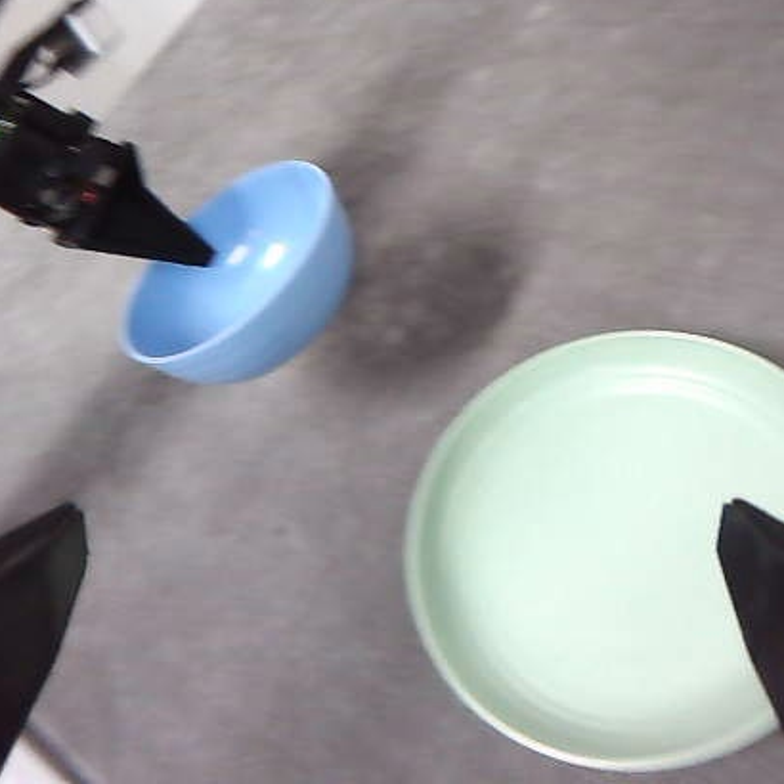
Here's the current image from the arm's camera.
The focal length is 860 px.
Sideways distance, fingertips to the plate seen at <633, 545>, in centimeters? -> right: 10.6cm
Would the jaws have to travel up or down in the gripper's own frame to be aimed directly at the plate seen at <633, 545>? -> down
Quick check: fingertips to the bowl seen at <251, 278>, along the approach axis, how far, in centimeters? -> about 38.1cm
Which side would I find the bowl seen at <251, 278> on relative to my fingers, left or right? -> left
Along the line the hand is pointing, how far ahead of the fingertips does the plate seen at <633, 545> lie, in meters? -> about 0.226m
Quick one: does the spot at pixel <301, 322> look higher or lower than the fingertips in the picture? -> higher
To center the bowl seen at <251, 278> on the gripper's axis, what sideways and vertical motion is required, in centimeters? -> left: 8.9cm and down: 8.8cm
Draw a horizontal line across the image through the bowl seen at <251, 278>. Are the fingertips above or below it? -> below
